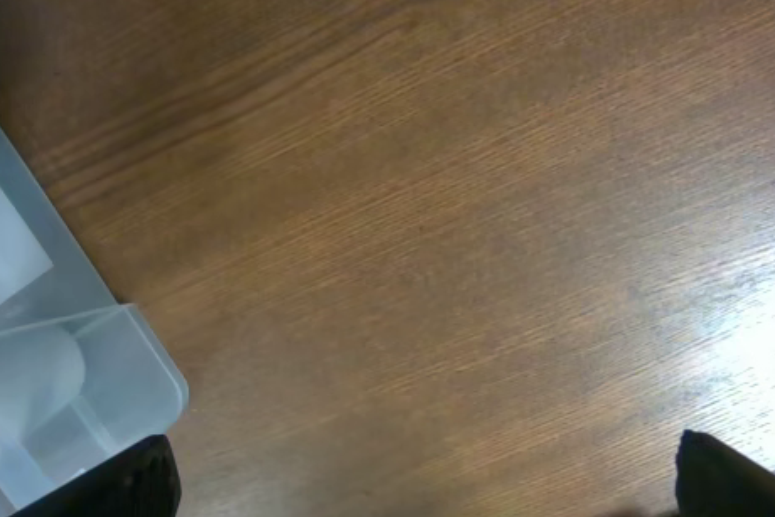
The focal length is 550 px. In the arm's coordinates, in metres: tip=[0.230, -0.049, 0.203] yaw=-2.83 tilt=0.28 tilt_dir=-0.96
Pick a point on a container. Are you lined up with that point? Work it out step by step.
Container: at (32, 369)
Going straight down, the gripper lands at: (449, 268)
Gap right in the picture ~ -0.209 m
Gap up in the picture ~ -0.046 m
Picture right, in the arm's axes = (cos(yaw), sin(yaw)) = (cos(-2.83), sin(-2.83)) = (-0.952, -0.307)
Picture up, in the arm's axes = (-sin(yaw), cos(yaw)) = (0.307, -0.952)
Move = gap right * picture right + gap up * picture up = -0.209 * (-0.952, -0.307) + (-0.046) * (0.307, -0.952) = (0.185, 0.108) m
Target = tip + move = (0.230, -0.049) + (0.185, 0.108) = (0.415, 0.059) m
Length of the move = sqrt(0.185**2 + 0.108**2) = 0.214 m
Lined up (within 0.02 m)? 0.214 >= 0.02, so no
